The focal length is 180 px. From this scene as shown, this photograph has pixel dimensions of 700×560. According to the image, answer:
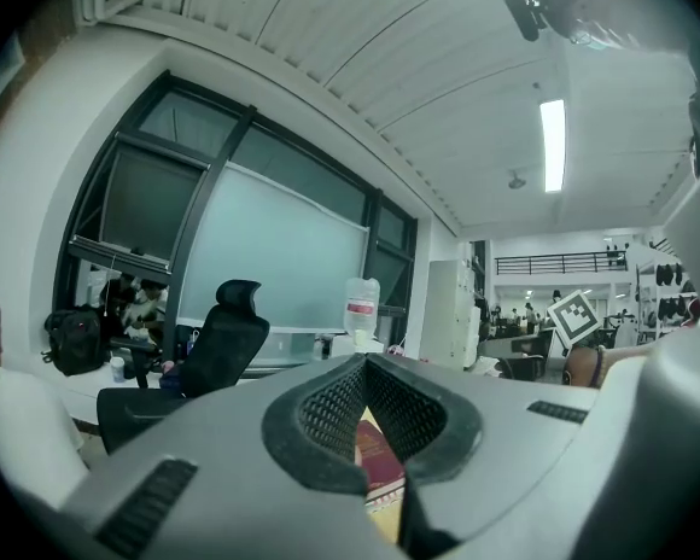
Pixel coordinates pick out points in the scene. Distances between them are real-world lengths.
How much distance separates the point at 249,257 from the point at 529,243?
879.4 centimetres

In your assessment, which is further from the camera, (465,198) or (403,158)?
(465,198)

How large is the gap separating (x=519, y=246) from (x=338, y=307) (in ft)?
25.76

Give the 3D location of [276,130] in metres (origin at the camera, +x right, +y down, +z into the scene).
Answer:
(-0.699, -1.374, 1.339)

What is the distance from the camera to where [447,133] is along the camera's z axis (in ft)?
4.46

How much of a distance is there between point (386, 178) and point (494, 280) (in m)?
6.82

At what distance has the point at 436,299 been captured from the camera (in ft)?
7.39

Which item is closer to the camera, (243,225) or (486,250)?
(243,225)

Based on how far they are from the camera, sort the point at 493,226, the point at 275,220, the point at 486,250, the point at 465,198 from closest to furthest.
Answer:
the point at 275,220 → the point at 465,198 → the point at 493,226 → the point at 486,250

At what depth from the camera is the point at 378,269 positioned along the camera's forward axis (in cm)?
236.9

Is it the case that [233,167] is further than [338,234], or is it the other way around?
[338,234]

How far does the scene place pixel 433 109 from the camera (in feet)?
3.75

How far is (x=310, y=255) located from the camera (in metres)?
1.69

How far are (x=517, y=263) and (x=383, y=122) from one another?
296.59 inches

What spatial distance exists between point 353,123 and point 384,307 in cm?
204.9

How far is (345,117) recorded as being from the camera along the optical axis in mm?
1332

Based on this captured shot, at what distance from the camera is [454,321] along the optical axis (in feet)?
6.67

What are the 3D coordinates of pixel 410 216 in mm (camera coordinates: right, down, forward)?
(965, -1005, 2702)

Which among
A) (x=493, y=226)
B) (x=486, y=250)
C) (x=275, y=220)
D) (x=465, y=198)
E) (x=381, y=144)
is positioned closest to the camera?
(x=275, y=220)

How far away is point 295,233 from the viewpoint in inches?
62.19

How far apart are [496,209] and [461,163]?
1234 mm

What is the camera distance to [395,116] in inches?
52.27

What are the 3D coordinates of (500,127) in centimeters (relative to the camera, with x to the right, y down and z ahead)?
(139.8, -141.8, 105.9)
